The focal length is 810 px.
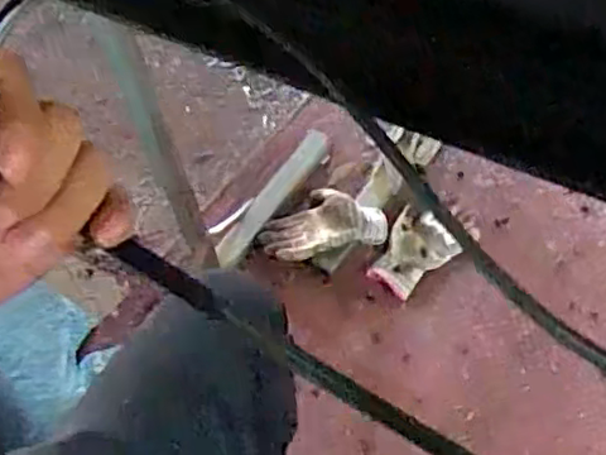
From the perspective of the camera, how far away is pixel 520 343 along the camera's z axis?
122.4cm

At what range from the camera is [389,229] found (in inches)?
51.89

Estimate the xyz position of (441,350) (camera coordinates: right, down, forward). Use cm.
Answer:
(21.1, 18.8, 122.7)

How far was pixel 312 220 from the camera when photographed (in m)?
1.321

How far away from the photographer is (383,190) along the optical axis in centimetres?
141.6

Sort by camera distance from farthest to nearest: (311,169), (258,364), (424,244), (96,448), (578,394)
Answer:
(311,169)
(424,244)
(578,394)
(258,364)
(96,448)

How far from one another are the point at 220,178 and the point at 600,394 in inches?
28.31

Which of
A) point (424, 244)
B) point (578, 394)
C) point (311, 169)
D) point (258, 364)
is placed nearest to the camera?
point (258, 364)

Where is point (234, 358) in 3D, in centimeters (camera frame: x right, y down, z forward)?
(-5.7, 10.9, 67.3)

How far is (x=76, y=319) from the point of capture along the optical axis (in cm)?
131.0

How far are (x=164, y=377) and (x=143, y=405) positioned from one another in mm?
30

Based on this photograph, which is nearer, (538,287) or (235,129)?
(538,287)

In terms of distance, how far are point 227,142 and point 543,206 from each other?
60.1 cm

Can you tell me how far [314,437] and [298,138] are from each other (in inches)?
23.22

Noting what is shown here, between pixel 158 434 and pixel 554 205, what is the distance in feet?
2.972

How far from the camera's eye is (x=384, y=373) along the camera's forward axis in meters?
1.210

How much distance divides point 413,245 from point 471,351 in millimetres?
197

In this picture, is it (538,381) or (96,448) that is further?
(538,381)

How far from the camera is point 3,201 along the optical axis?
287 mm

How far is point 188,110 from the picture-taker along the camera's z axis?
157.2 cm

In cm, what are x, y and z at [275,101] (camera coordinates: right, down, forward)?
(-5.1, -23.9, 153.3)

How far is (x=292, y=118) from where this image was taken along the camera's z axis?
152.4 centimetres

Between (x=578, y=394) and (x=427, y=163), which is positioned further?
(x=427, y=163)
